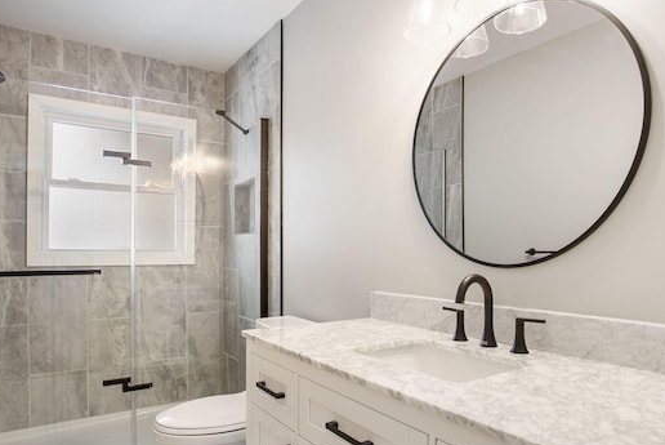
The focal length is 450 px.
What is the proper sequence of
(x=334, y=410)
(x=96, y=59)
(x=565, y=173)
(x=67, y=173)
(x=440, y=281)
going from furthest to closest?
(x=96, y=59)
(x=67, y=173)
(x=440, y=281)
(x=565, y=173)
(x=334, y=410)

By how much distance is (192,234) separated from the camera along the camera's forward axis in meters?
2.81

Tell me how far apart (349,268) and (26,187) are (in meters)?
1.81

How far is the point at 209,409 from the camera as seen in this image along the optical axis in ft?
6.37

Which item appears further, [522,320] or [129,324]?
[129,324]

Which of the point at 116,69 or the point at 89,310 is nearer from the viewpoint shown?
the point at 89,310

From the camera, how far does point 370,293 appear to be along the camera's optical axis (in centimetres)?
185

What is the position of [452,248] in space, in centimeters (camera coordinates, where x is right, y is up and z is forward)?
(40, -9, 148)

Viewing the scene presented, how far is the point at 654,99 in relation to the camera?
106 centimetres

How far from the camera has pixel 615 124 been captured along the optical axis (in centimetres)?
112

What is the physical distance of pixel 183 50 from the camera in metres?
3.06

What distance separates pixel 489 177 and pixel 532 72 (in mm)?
318

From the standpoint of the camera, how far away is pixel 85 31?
2.81 meters

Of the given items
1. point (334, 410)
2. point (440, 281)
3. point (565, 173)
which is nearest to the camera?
point (334, 410)

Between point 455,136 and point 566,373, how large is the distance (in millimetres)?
826

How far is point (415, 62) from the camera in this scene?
1685mm

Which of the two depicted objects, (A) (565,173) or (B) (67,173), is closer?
(A) (565,173)

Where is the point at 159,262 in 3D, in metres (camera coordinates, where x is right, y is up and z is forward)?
(-1.05, -0.25, 2.71)

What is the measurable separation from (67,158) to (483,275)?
7.50ft

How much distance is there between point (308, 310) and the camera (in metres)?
2.30

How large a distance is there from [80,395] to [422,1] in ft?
8.29

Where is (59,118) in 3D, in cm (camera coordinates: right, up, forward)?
(-153, 58, 254)

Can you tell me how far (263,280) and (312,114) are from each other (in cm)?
100
